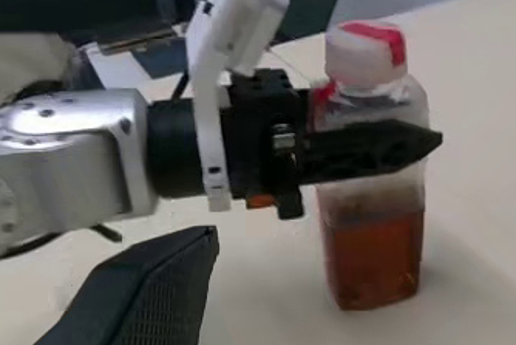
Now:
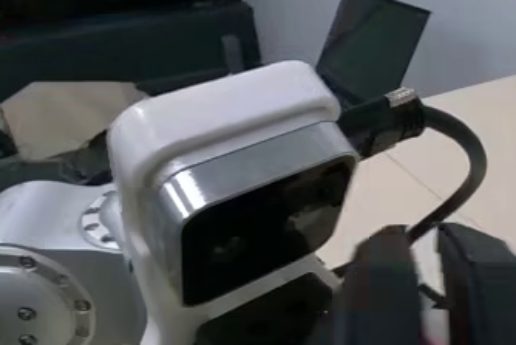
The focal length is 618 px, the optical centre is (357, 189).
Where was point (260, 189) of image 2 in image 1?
moved
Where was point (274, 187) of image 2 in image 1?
moved
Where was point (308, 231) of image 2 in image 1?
moved
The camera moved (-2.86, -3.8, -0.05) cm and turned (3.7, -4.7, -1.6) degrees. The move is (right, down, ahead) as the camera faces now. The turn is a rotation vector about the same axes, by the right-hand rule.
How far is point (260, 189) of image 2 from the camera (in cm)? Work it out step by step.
Same point in image 1: it moved, so can't triangulate
Depth by eye ~ 11.1 cm
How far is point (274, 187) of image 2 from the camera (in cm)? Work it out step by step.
Same point in image 1: it moved, so can't triangulate
Depth by eye ~ 11.3 cm
